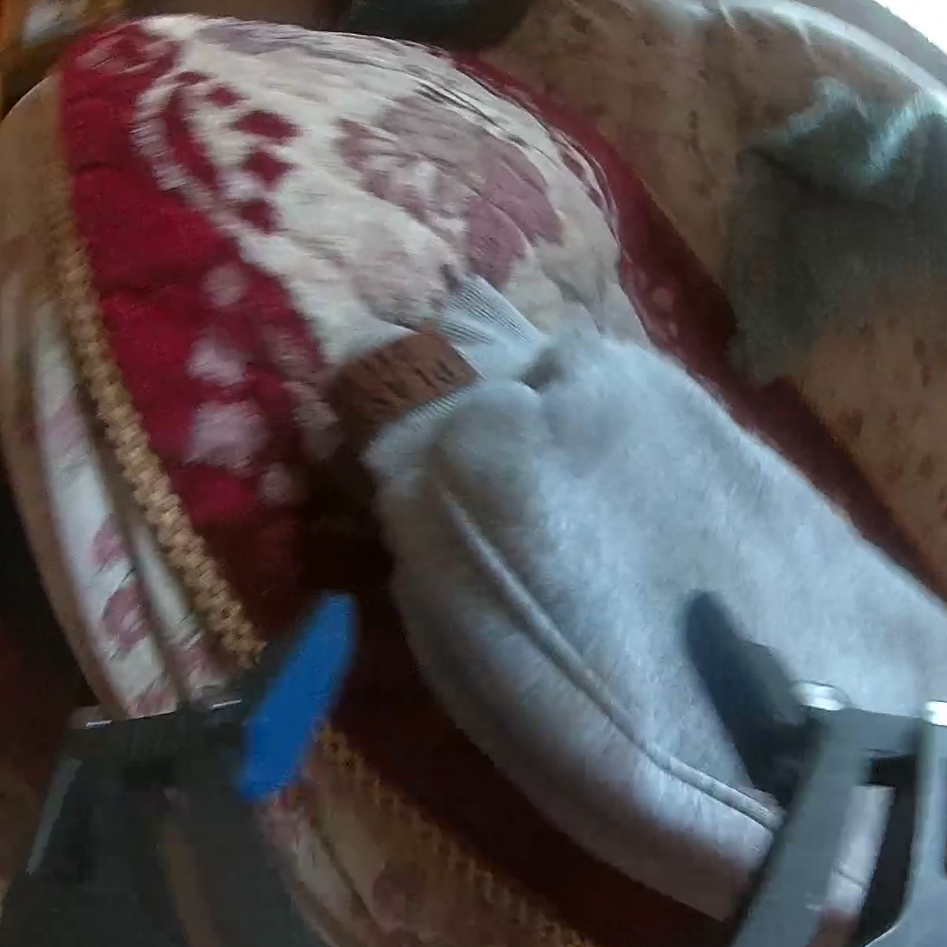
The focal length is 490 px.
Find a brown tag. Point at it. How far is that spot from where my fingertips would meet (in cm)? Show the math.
Where the fingertips would meet: pixel (516, 591), depth ~ 13.1 cm
Brown tag: pixel (420, 367), depth ~ 15.4 cm
Ahead = object depth - fingertip depth = 15.4 - 13.1 = 2.3 cm
Right of the fingertips ~ -3.1 cm
Down from the fingertips ~ -6.6 cm
Total distance = sqrt(ahead**2 + right**2 + down**2) = sqrt(2.3**2 + (-3.1)**2 + (-6.6)**2) = 7.6 cm
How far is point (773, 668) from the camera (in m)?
0.071
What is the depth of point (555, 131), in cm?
36.8
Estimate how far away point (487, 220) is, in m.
0.256
